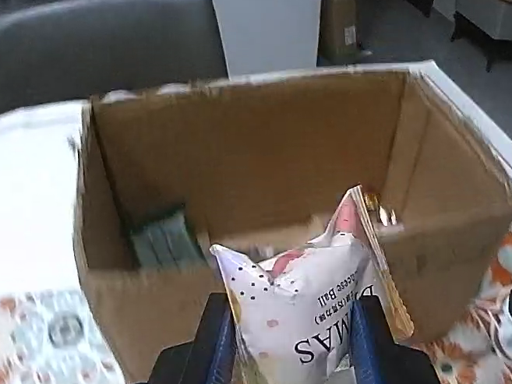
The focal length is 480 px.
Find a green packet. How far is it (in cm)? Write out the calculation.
Pixel: (163, 239)
Endpoints: (139, 261), (192, 236)
Span in pixels = sqrt((192 - 139)^2 + (261 - 236)^2) = 59 px
True span ≈ 4.3 cm
Depth = focal length * true span / span in pixels = 480 * 4.3 / 59 = 35.0 cm
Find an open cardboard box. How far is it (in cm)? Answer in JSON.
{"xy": [284, 157], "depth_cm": 35.9}
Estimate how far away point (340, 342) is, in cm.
11.7
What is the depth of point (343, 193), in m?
0.403
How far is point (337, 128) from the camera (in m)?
0.353
